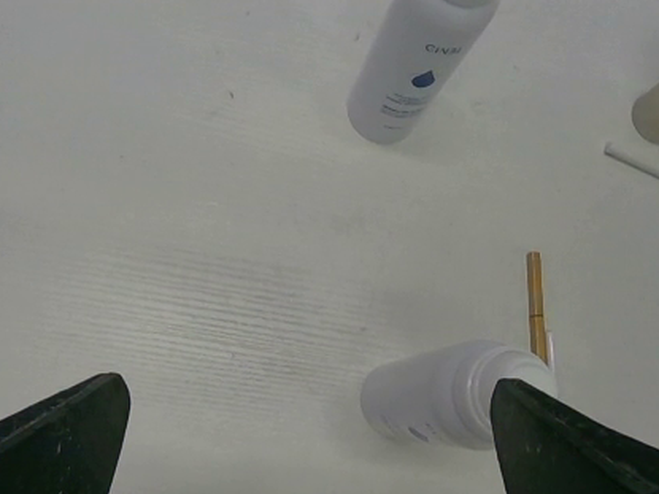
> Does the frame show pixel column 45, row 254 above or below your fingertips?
above
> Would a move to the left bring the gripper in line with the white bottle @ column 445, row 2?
no
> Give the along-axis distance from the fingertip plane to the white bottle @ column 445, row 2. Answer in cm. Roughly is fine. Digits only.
18
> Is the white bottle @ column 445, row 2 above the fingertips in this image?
yes
